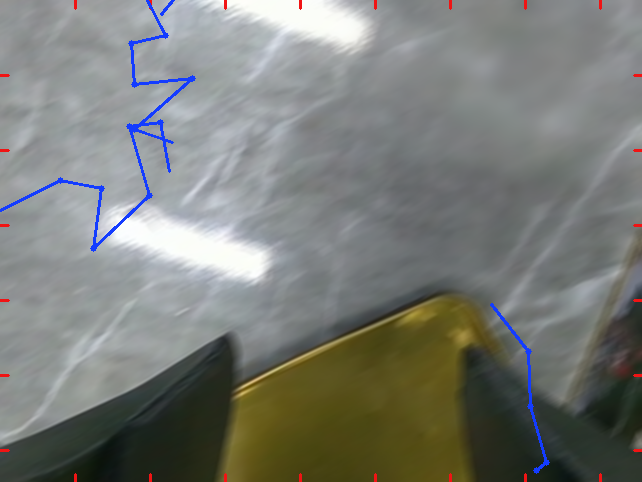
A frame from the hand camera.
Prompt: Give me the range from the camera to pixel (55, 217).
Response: Approximately 26.1 centimeters.

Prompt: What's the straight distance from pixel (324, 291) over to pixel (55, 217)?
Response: Approximately 11.4 centimeters.

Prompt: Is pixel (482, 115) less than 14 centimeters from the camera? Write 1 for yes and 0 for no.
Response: 0

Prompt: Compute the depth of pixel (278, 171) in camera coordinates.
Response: Approximately 25.6 centimeters.

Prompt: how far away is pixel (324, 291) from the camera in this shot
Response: Approximately 26.8 centimeters.

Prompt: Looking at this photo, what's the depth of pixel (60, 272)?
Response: Approximately 26.6 centimeters.

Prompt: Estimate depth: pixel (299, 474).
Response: Approximately 29.0 centimeters.

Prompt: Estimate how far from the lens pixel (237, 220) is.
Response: Approximately 26.1 centimeters.

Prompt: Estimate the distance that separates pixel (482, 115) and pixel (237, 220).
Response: Approximately 10.9 centimeters.

